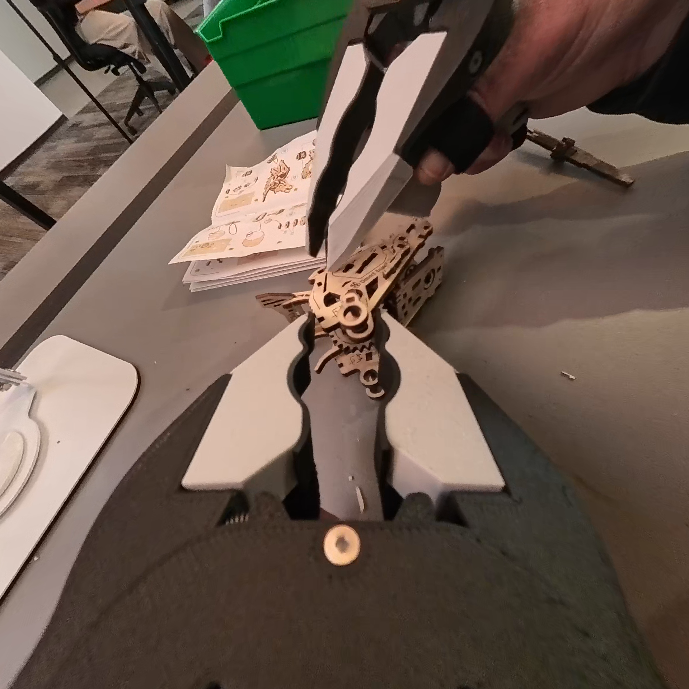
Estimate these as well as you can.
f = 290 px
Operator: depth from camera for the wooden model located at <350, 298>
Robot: 5.6 in
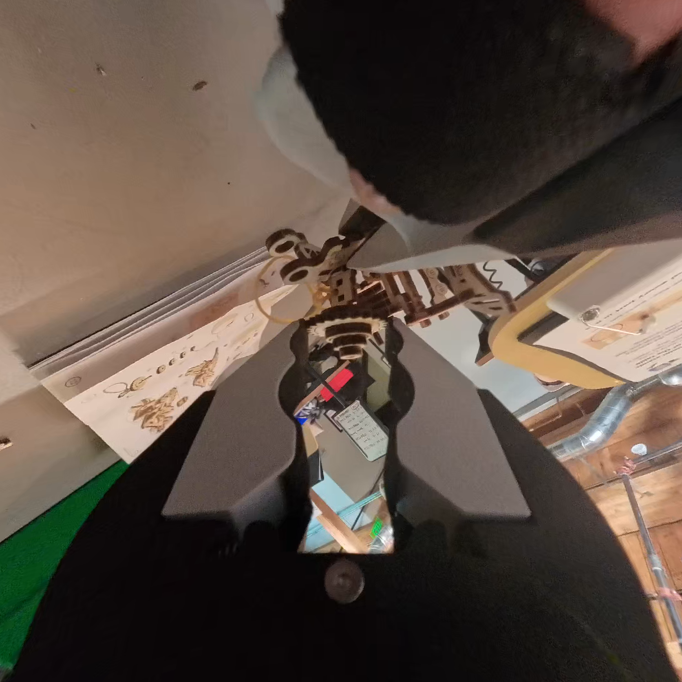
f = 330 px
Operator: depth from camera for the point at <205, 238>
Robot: 6.7 in
